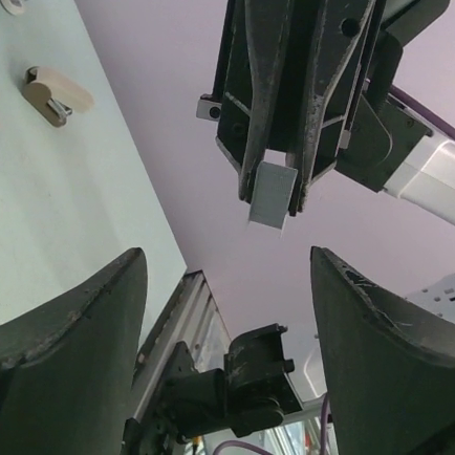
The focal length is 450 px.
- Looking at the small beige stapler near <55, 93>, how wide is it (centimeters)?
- ~5.9 cm
